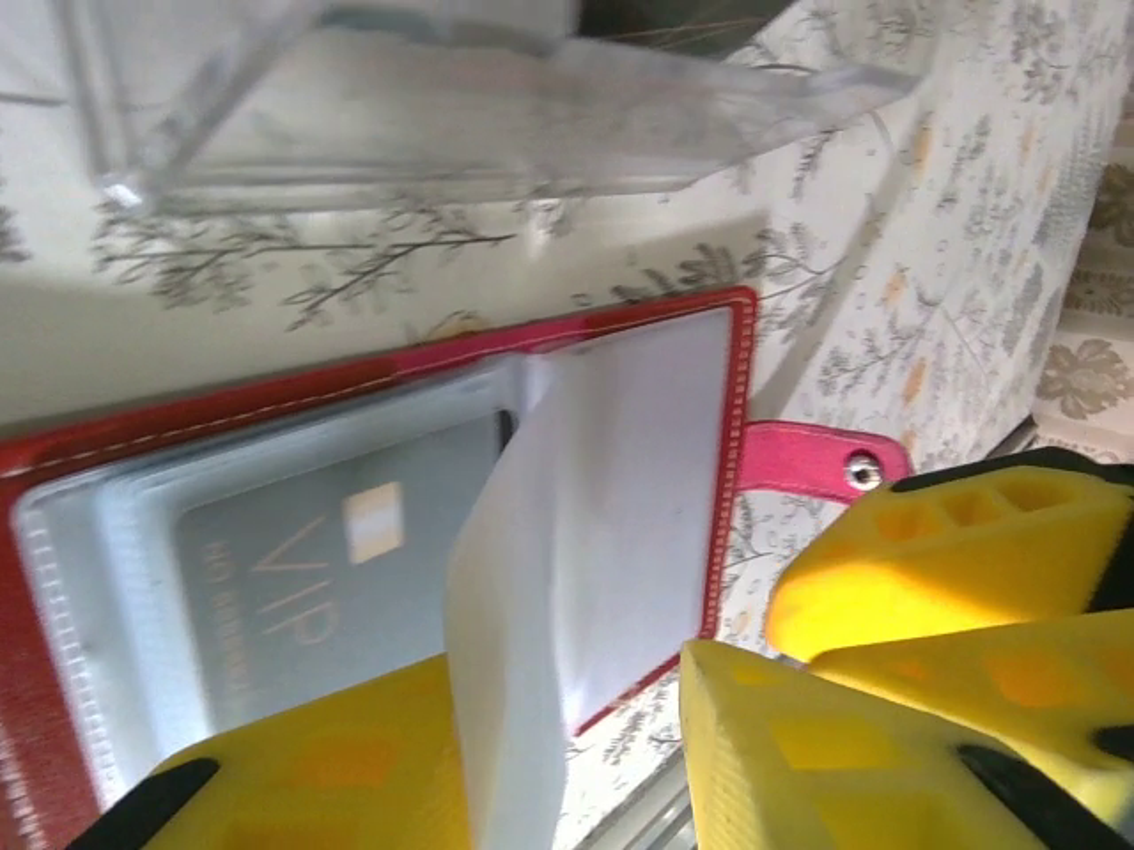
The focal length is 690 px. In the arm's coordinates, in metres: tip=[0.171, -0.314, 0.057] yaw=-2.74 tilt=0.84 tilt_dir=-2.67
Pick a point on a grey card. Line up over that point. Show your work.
Grey card: at (339, 567)
Where the gripper would land: (445, 590)
Error right in the image ≈ -0.017 m
Error up in the image ≈ 0.014 m
Image right, in the arm's axes = (cos(yaw), sin(yaw)) = (cos(-2.74), sin(-2.74)) = (-0.920, -0.391)
Image up, in the arm's axes = (-sin(yaw), cos(yaw)) = (0.391, -0.920)
Move = error right × image right + error up × image up = -0.017 × (-0.920, -0.391) + 0.014 × (0.391, -0.920) = (0.021, -0.006) m
New position = tip + move = (0.171, -0.314) + (0.021, -0.006) = (0.192, -0.320) m
Length of the move = √(0.021² + (-0.006)²) = 0.022 m
Already lined up (within 0.02 m)? 0.022 ≥ 0.02, so no
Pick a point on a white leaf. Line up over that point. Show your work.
White leaf: at (603, 498)
Where the gripper would land: (445, 590)
Error right in the image ≈ 0.042 m
Error up in the image ≈ -0.001 m
Image right, in the arm's axes = (cos(yaw), sin(yaw)) = (cos(-2.74), sin(-2.74)) = (-0.920, -0.391)
Image up, in the arm's axes = (-sin(yaw), cos(yaw)) = (0.391, -0.920)
Move = error right × image right + error up × image up = 0.042 × (-0.920, -0.391) + (-0.001) × (0.391, -0.920) = (-0.039, -0.016) m
New position = tip + move = (0.171, -0.314) + (-0.039, -0.016) = (0.132, -0.330) m
Length of the move = √((-0.039)² + (-0.016)²) = 0.042 m
Already lined up (within 0.02 m)? 0.042 ≥ 0.02, so no
